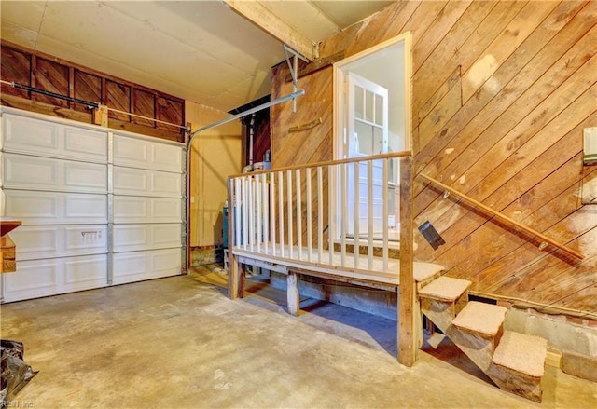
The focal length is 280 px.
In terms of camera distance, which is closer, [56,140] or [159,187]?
[56,140]

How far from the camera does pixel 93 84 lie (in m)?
4.06

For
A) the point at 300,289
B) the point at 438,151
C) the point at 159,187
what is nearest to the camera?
the point at 438,151

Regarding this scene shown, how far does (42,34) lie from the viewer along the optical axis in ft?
10.7

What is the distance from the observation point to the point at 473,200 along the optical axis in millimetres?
2309

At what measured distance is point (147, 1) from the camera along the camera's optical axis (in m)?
2.78

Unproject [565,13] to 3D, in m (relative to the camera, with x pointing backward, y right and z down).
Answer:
(-1.98, 1.91, -1.37)

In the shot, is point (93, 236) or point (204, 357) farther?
point (93, 236)

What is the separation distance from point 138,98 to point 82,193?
176 cm

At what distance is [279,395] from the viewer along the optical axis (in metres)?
1.66

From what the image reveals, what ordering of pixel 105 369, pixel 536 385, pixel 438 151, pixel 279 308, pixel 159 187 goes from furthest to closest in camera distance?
pixel 159 187, pixel 279 308, pixel 438 151, pixel 105 369, pixel 536 385

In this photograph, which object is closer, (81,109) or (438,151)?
(438,151)

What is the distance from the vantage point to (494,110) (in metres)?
2.25

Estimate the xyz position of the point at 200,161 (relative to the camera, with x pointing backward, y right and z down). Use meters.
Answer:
(-5.38, -1.91, -0.83)

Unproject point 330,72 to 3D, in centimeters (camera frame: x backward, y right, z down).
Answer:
(-334, 39, -160)

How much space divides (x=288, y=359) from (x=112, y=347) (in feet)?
4.72

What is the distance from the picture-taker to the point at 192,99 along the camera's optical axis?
510 centimetres

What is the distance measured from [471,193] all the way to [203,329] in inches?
105

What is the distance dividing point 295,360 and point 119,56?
426cm

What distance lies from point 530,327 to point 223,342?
2.41 m

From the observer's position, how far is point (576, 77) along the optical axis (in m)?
1.94

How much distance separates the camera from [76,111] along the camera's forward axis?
152 inches

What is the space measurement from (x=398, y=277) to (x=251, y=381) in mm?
1226
